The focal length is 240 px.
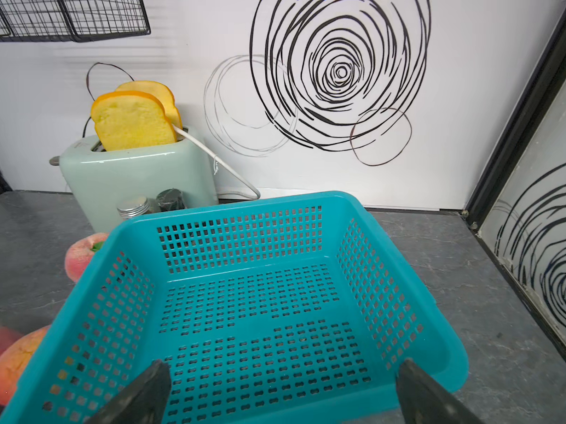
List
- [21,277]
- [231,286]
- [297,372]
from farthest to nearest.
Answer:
[21,277], [231,286], [297,372]

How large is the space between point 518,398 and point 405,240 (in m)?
0.232

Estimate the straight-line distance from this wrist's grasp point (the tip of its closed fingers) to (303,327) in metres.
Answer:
0.243

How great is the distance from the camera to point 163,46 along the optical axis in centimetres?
45.5

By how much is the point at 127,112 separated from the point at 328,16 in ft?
1.173

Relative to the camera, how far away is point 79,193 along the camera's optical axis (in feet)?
1.278

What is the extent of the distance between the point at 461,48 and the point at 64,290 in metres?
0.756

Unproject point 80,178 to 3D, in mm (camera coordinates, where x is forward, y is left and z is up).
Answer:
(375, 321, 50)

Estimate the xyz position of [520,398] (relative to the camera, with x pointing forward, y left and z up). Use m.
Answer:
(0.253, -0.255, -0.187)

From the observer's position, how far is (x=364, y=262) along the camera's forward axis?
0.318 metres

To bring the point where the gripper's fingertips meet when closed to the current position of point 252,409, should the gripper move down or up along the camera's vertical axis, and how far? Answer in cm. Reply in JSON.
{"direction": "down", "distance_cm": 14.5}

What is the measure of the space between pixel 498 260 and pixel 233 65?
628 millimetres

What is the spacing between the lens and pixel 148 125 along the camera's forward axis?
372 millimetres

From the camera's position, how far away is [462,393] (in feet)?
0.851

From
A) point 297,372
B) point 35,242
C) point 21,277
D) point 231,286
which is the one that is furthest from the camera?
point 35,242

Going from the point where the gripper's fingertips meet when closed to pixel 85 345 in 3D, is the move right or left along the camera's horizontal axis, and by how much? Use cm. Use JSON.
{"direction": "left", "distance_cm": 19.3}

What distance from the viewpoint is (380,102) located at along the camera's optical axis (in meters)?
0.466

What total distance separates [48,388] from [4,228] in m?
0.521

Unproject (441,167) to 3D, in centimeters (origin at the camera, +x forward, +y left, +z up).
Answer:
(51.5, -34.5, 9.0)

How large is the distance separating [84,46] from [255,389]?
64.5 cm

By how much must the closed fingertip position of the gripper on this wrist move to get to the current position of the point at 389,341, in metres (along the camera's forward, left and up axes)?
(0.168, -0.117, -0.084)

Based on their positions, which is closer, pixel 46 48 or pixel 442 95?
pixel 442 95

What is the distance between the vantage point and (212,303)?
0.351 m

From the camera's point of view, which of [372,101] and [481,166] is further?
[481,166]

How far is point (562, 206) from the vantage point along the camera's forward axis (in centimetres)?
35.4

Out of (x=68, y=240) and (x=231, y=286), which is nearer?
(x=231, y=286)

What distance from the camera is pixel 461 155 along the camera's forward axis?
49.6cm
